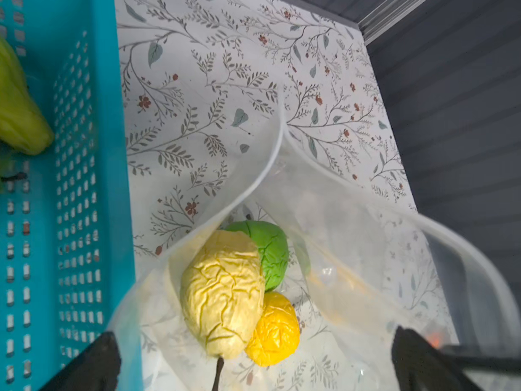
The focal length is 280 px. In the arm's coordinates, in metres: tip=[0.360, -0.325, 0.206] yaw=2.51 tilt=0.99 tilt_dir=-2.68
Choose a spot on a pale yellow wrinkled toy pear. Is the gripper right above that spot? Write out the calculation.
Pale yellow wrinkled toy pear: pixel (222, 295)
Spot straight below the gripper: (125, 323)
Error right in the picture ≈ 0.034 m
Error up in the picture ≈ 0.018 m
Picture right, in the arm's axes = (cos(yaw), sin(yaw)) = (cos(2.51), sin(2.51)) = (-0.807, 0.590)
Picture up, in the arm's axes = (-sin(yaw), cos(yaw)) = (-0.590, -0.807)
Move = error right * picture right + error up * picture up = 0.034 * (-0.807, 0.590) + 0.018 * (-0.590, -0.807) = (-0.038, 0.006) m
Target = tip + move = (0.360, -0.325) + (-0.038, 0.006) = (0.322, -0.319) m
Distance to move = sqrt((-0.038)^2 + 0.006^2) = 0.038 m
Lined up (within 0.02 m)? 0.038 >= 0.02, so no
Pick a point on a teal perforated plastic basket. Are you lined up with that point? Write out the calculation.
Teal perforated plastic basket: pixel (80, 194)
Spot straight below the gripper: (125, 323)
Error right in the picture ≈ -0.052 m
Error up in the picture ≈ 0.077 m
Picture right, in the arm's axes = (cos(yaw), sin(yaw)) = (cos(2.51), sin(2.51)) = (-0.807, 0.590)
Picture up, in the arm's axes = (-sin(yaw), cos(yaw)) = (-0.590, -0.807)
Move = error right * picture right + error up * picture up = -0.052 * (-0.807, 0.590) + 0.077 * (-0.590, -0.807) = (-0.003, -0.093) m
Target = tip + move = (0.360, -0.325) + (-0.003, -0.093) = (0.357, -0.418) m
Distance to move = sqrt((-0.003)^2 + (-0.093)^2) = 0.093 m
Lined up (within 0.02 m)? 0.093 >= 0.02, so no
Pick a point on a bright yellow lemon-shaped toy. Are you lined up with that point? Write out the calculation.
Bright yellow lemon-shaped toy: pixel (275, 330)
Spot straight below the gripper: (125, 323)
Error right in the picture ≈ 0.106 m
Error up in the picture ≈ -0.007 m
Picture right, in the arm's axes = (cos(yaw), sin(yaw)) = (cos(2.51), sin(2.51)) = (-0.807, 0.590)
Picture up, in the arm's axes = (-sin(yaw), cos(yaw)) = (-0.590, -0.807)
Move = error right * picture right + error up * picture up = 0.106 * (-0.807, 0.590) + (-0.007) * (-0.590, -0.807) = (-0.081, 0.068) m
Target = tip + move = (0.360, -0.325) + (-0.081, 0.068) = (0.279, -0.257) m
Distance to move = sqrt((-0.081)^2 + 0.068^2) = 0.106 m
Lined up (within 0.02 m)? 0.106 >= 0.02, so no
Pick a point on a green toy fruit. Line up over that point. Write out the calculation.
Green toy fruit: pixel (268, 250)
Spot straight below the gripper: (125, 323)
Error right in the picture ≈ 0.098 m
Error up in the picture ≈ 0.053 m
Picture right, in the arm's axes = (cos(yaw), sin(yaw)) = (cos(2.51), sin(2.51)) = (-0.807, 0.590)
Picture up, in the arm's axes = (-sin(yaw), cos(yaw)) = (-0.590, -0.807)
Move = error right * picture right + error up * picture up = 0.098 * (-0.807, 0.590) + 0.053 * (-0.590, -0.807) = (-0.110, 0.015) m
Target = tip + move = (0.360, -0.325) + (-0.110, 0.015) = (0.250, -0.310) m
Distance to move = sqrt((-0.110)^2 + 0.015^2) = 0.111 m
Lined up already (within 0.02 m)? 0.111 >= 0.02, so no
